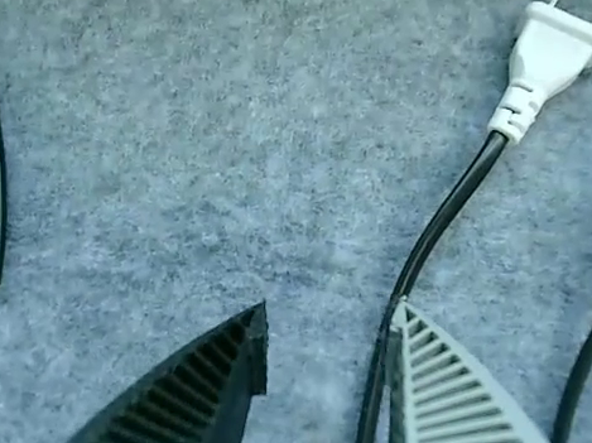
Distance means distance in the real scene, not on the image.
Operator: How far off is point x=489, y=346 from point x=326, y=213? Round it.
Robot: about 2 inches
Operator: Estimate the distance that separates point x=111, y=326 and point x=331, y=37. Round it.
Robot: about 4 inches
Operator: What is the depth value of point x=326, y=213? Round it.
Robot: about 6 inches
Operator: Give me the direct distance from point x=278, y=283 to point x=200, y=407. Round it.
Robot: about 2 inches
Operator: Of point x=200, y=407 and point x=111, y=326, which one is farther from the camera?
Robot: point x=111, y=326
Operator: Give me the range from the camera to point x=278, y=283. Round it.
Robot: about 6 inches
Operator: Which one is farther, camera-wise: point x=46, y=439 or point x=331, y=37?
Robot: point x=331, y=37
